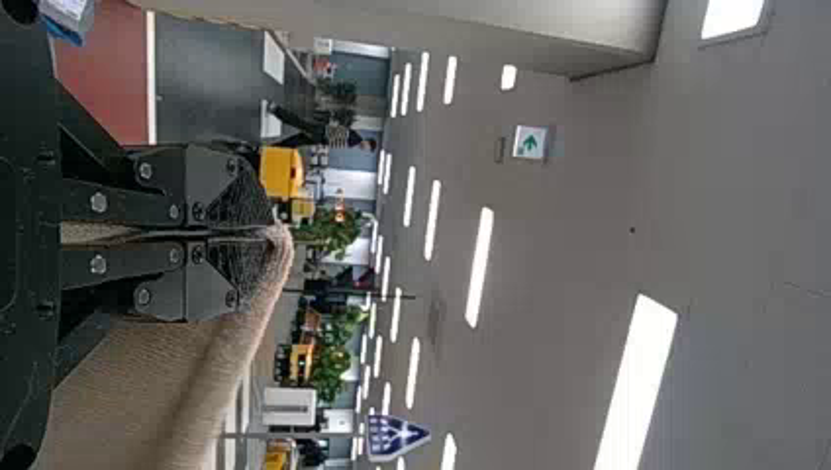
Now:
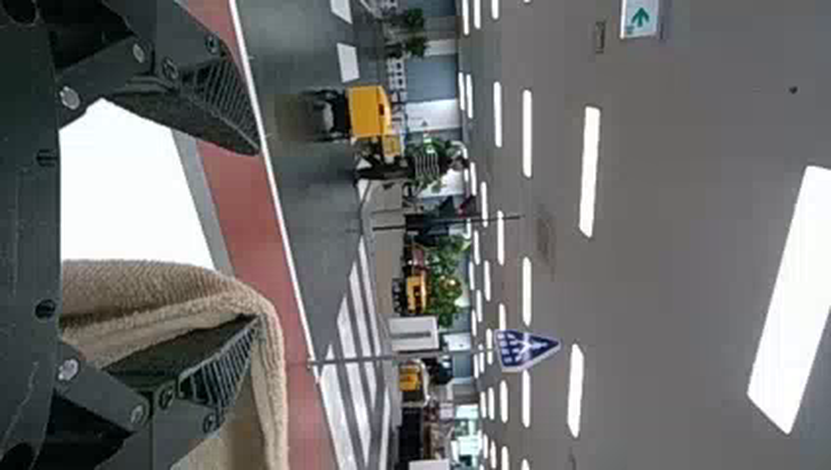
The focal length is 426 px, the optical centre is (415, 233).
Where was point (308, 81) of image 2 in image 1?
[221, 130]
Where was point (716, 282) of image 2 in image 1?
[571, 387]
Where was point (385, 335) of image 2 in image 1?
[256, 408]
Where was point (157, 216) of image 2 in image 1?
out of view
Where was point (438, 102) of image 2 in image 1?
[357, 173]
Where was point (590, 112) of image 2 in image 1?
[486, 213]
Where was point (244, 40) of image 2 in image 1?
[155, 77]
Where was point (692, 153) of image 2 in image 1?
[561, 266]
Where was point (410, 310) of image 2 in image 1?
[291, 379]
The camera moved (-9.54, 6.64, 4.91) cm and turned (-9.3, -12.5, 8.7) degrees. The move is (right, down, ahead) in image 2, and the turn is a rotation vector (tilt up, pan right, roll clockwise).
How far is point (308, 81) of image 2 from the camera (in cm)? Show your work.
In image 1: (221, 130)
Lens distortion: small
With the camera's turn undone = (221, 130) rotated by (9.3, 12.5, -8.7) degrees = (301, 88)
Parallax in x = 301 - 308 = -7 px, too small to triangulate
Depth ≈ 442.4 cm
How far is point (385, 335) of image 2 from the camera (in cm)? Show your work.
In image 1: (256, 408)
Lens distortion: small
With the camera's turn undone = (256, 408) rotated by (9.3, 12.5, -8.7) degrees = (381, 338)
Parallax in x = 381 - 385 = -4 px, too small to triangulate
Depth ≈ 773.4 cm
